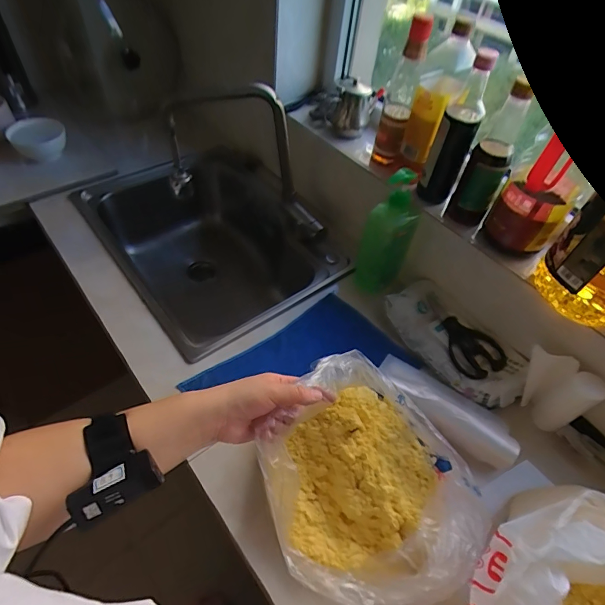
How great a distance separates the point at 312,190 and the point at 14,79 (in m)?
0.91

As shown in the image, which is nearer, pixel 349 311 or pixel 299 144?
pixel 349 311

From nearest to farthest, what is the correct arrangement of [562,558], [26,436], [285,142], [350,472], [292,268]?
1. [26,436]
2. [562,558]
3. [350,472]
4. [285,142]
5. [292,268]

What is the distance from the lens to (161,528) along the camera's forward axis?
1.16 m

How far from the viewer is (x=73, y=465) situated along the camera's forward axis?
0.34 meters

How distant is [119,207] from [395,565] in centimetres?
99.6

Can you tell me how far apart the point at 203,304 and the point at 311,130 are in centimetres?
48.6

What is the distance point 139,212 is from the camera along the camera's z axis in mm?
1082

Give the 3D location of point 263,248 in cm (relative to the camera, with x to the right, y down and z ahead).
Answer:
(-10.8, -15.0, 110.2)

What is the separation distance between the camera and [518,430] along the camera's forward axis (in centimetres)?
68.8

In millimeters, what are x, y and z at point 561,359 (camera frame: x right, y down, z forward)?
(413, 90, 635)

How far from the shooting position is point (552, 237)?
654 millimetres

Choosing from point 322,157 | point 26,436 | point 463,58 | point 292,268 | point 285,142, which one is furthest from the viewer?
point 292,268

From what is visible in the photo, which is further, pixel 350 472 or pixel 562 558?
pixel 350 472

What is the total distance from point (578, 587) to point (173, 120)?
89.0cm

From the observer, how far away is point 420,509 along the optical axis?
53.5 cm

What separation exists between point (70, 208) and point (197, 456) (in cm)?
71.4

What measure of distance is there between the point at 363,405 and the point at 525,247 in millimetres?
380

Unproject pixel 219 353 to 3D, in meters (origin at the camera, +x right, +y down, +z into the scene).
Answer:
(-0.153, 0.094, 0.736)

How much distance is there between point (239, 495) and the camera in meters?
0.56

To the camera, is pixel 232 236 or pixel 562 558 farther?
pixel 232 236

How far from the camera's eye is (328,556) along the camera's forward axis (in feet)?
1.66

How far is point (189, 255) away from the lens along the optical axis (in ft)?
3.73
